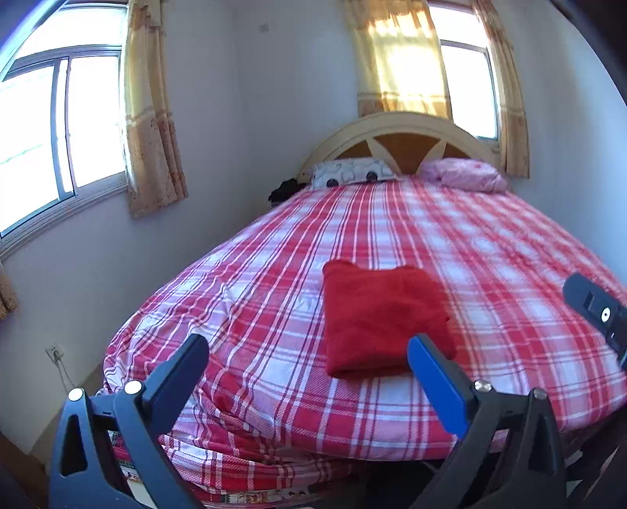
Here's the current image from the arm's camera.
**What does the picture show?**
A bed with a red and white plaid cover and a folded red cloth on it, with dark gripper parts in the foreground.

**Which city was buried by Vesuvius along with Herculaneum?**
Pompeii was buried by the eruption in 79 AD.

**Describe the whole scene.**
A bed with a curved wooden headboard stands in a corner of a white-walled room, with two pillows and a folded red cloth on its plaid cover. Bright windows with yellowish patterned curtains are on the left and behind the bed. Dark robot gripper parts, one with a blue pad, reach in from the bottom and right edges.

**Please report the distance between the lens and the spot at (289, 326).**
approximately 0.41 metres

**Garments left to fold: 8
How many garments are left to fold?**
8 garments

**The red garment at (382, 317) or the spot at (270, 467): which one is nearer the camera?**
the spot at (270, 467)

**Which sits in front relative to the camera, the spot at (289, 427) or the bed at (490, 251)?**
the spot at (289, 427)

